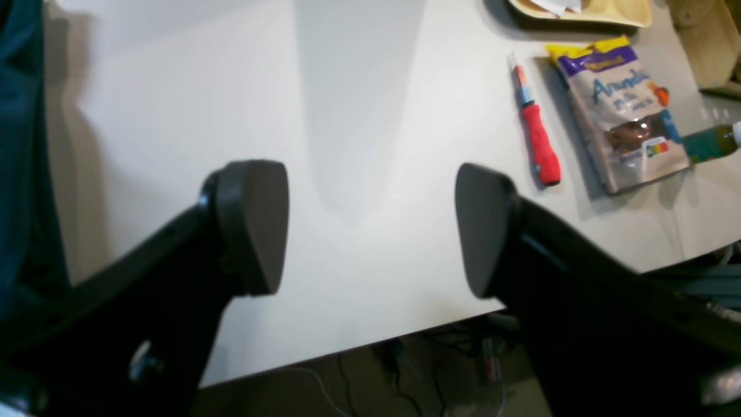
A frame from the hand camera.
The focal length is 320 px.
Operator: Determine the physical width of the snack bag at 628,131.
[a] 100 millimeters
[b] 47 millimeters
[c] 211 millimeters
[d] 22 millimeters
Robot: [a] 100 millimeters
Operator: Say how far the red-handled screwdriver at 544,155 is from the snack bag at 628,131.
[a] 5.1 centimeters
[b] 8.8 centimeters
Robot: [b] 8.8 centimeters
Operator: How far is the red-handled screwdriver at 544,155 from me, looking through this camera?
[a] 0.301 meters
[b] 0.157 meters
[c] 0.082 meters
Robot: [a] 0.301 meters
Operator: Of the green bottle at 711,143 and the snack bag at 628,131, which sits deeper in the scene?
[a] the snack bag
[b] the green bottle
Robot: [b] the green bottle
